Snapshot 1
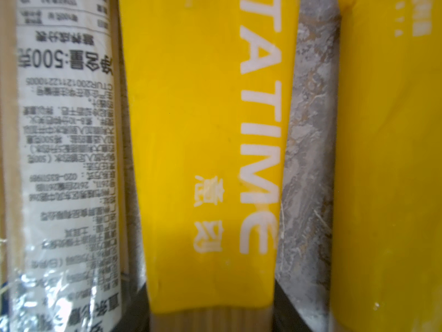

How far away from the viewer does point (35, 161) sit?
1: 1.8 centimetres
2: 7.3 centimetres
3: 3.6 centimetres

2

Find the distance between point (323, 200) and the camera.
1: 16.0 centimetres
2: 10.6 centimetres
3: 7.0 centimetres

2

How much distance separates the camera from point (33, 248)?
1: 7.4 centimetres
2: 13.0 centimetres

1

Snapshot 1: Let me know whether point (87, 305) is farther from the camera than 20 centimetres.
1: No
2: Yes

1

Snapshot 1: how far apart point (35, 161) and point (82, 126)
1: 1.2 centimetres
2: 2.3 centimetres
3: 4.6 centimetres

2

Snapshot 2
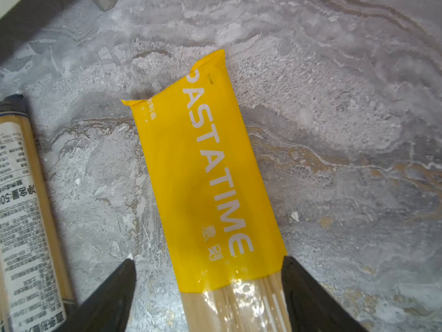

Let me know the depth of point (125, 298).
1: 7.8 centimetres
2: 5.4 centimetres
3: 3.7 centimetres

1

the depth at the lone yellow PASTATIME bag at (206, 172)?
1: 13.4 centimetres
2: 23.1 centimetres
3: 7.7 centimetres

1

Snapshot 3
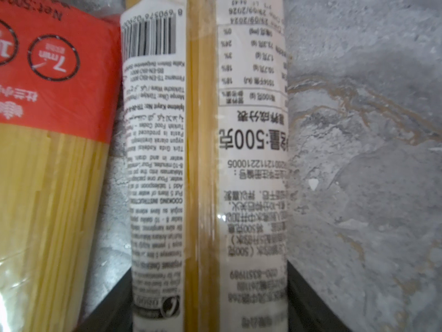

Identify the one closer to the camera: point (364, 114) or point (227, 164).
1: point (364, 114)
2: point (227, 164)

2

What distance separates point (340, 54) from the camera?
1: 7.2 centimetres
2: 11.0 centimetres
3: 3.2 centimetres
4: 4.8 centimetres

2

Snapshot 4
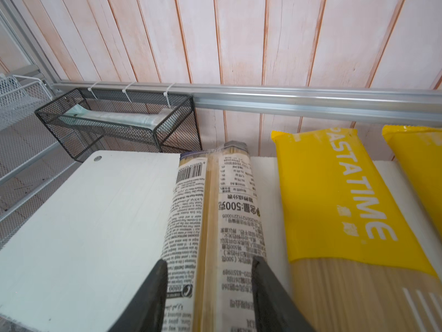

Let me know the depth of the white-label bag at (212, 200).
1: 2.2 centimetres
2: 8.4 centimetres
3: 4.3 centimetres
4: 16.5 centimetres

4

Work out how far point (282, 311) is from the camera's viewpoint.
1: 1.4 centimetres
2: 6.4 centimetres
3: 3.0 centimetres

2

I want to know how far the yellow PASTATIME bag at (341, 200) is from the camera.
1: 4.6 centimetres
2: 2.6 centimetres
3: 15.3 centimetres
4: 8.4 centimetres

3

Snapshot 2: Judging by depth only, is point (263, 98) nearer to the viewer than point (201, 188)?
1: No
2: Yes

1

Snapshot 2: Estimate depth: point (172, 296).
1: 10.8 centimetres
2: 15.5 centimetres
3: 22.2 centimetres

2

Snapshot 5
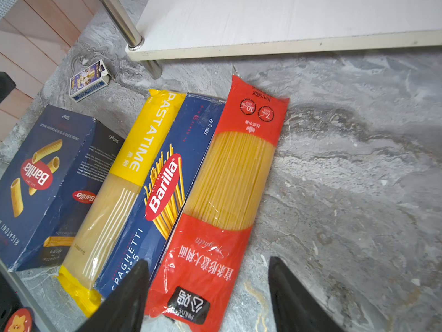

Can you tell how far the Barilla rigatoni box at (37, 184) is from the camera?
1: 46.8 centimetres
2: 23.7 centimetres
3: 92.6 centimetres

2

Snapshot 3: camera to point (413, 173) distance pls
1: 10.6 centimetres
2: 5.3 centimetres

1

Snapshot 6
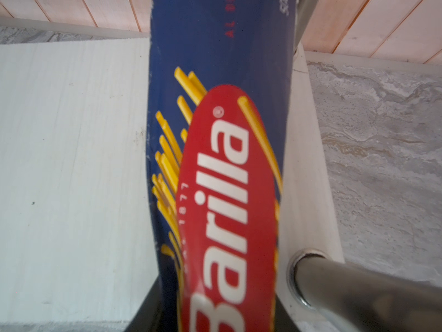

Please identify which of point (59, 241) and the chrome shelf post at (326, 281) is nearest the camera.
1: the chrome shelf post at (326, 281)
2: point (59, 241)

1

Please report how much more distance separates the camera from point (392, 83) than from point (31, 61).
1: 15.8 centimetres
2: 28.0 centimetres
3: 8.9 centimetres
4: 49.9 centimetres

3

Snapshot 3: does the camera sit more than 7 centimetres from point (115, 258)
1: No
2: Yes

2

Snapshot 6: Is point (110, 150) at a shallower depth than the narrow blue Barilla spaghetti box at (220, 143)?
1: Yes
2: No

2

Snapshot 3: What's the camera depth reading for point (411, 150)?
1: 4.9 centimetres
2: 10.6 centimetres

2

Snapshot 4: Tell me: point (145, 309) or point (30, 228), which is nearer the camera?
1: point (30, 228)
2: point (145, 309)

2

